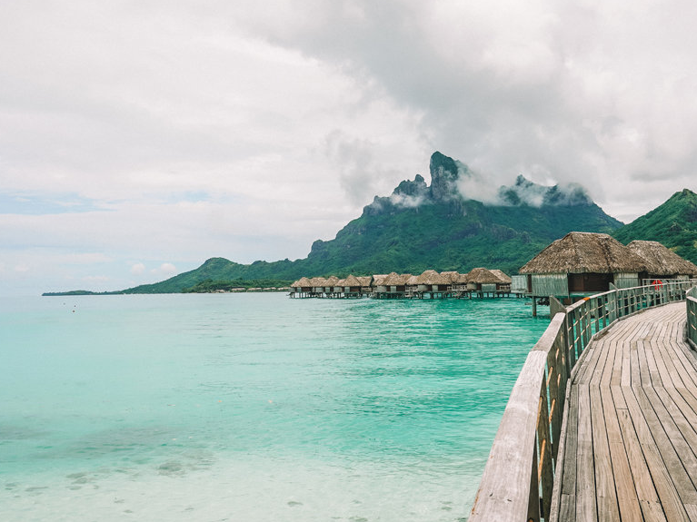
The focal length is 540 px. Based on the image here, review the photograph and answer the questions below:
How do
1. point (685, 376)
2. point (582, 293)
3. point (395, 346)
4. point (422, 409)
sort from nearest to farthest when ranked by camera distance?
point (685, 376)
point (422, 409)
point (395, 346)
point (582, 293)

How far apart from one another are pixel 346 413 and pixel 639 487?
11.0 meters

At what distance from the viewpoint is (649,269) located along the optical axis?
127 ft

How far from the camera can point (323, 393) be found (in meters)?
17.1

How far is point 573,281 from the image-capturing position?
36181mm

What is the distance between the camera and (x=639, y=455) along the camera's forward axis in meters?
4.36

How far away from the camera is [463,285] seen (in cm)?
7530

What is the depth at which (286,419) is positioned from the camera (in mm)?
14106

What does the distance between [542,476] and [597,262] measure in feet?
121

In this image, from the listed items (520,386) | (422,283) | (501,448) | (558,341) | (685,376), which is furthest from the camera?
(422,283)

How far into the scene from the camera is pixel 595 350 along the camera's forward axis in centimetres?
1016

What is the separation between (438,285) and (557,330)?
73377mm

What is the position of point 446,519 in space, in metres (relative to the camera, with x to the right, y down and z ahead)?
(1.37, 3.60, 7.41)

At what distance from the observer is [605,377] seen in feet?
24.9

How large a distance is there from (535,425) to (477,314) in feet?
151

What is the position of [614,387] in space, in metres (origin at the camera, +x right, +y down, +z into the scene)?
(3.53, 1.68, 6.93)

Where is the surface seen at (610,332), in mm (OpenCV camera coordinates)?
(6585, 1818, 13123)

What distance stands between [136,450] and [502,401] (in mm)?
8941

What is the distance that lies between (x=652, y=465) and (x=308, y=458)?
25.6ft

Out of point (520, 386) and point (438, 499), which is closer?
point (520, 386)

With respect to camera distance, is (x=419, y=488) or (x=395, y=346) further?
(x=395, y=346)

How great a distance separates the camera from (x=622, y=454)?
4.39 metres

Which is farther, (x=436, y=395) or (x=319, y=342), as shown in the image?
(x=319, y=342)
